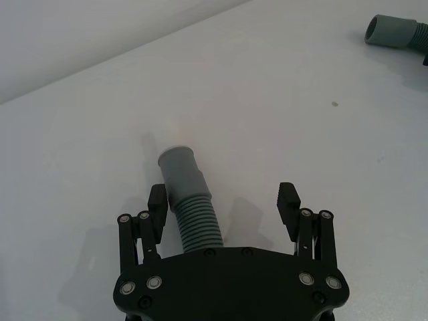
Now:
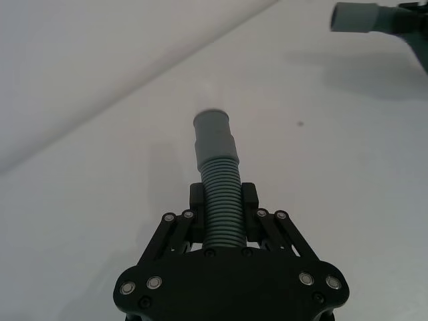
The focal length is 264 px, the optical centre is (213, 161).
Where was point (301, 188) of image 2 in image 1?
[331, 171]
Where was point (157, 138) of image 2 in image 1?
[182, 93]
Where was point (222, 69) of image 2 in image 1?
[256, 33]
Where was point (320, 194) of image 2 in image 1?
[350, 181]
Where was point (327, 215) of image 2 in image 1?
[356, 202]
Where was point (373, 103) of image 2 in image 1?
[409, 97]
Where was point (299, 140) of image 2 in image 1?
[332, 121]
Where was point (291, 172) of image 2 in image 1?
[322, 153]
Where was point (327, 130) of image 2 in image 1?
[361, 116]
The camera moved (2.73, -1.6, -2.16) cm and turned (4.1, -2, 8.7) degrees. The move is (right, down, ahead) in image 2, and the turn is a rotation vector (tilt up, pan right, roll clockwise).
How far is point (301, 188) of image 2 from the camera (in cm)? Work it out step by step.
In image 1: (331, 171)
Lens distortion: small
Without the rotation = (331, 171) rotated by (-4.1, 2, -8.7) degrees = (344, 171)
Parallax in x = 344 − 301 = 43 px
Pixels from centre = 344 − 213 = 131 px
Depth = (focal length × move right − pixels from centre × move ahead) ÷ parallax = (264 × 2.73 − 131 × (-2.16)) ÷ 43 = (720.72 − (-282.96)) ÷ 43 = 1003.68 ÷ 43 = 23.3 cm
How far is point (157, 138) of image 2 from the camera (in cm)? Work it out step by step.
In image 1: (182, 93)
Lens distortion: small
Without the rotation = (182, 93) rotated by (-4.1, 2, -8.7) degrees = (183, 118)
Parallax in x = 183 − 157 = 26 px
Pixels from centre = 183 − 213 = -30 px
Depth = (focal length × move right − pixels from centre × move ahead) ÷ parallax = (264 × 2.73 − (-30) × (-2.16)) ÷ 26 = (720.72 − 64.8) ÷ 26 = 655.92 ÷ 26 = 25.2 cm
